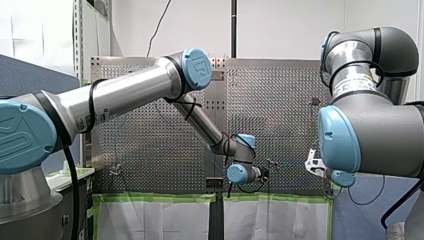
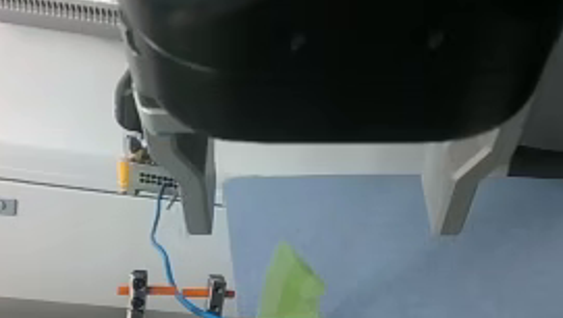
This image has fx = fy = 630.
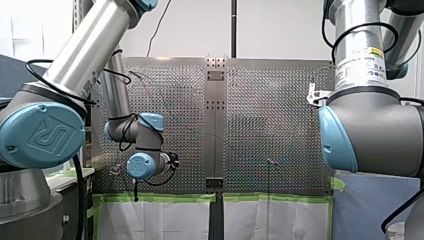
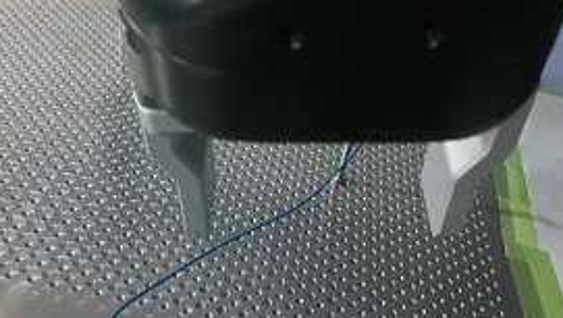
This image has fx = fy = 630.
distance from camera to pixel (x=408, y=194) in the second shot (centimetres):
109.8
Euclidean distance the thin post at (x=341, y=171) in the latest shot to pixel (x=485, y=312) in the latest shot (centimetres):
23.6
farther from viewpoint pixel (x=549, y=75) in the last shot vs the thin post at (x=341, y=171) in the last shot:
pixel (x=549, y=75) in the last shot
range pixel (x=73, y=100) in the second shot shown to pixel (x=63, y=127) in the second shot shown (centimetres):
5.8
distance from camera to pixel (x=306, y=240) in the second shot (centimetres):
94.3
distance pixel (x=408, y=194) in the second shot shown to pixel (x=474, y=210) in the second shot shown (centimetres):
11.3
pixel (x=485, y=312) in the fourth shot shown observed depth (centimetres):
62.0
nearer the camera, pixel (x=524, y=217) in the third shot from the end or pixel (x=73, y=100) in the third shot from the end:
pixel (x=524, y=217) in the third shot from the end
